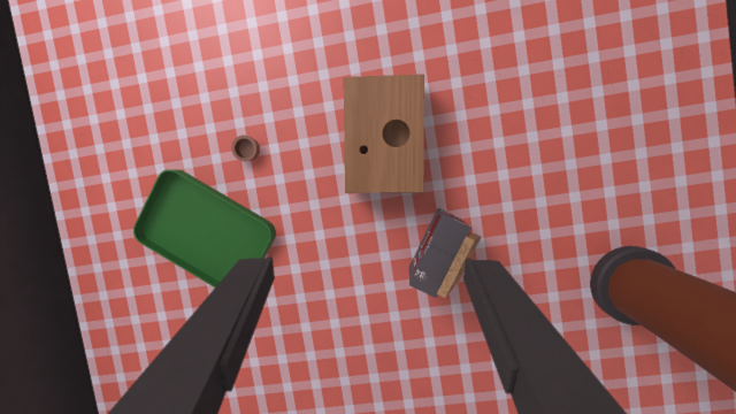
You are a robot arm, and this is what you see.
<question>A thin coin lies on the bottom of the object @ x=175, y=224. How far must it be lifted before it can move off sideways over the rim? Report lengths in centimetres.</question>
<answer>1.6 cm</answer>
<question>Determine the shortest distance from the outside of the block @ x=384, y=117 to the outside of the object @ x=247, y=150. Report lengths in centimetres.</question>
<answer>11.4 cm</answer>
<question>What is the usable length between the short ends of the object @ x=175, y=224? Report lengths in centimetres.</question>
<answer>16.0 cm</answer>
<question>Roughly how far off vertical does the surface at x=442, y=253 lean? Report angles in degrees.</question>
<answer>90 deg</answer>
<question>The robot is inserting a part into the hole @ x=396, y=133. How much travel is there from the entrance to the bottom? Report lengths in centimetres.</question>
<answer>2.4 cm</answer>
